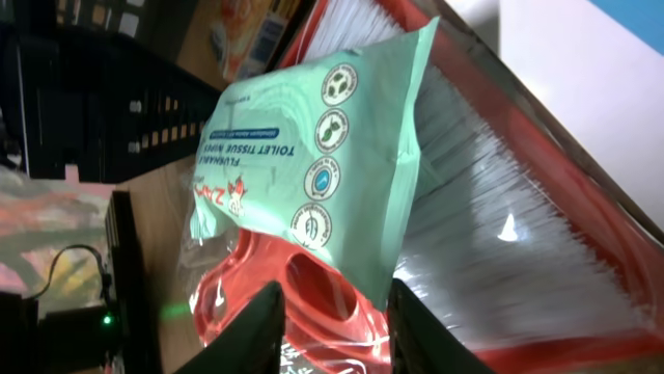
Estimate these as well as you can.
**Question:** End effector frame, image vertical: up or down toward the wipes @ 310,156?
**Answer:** up

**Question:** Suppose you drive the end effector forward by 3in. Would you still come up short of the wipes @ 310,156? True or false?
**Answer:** false

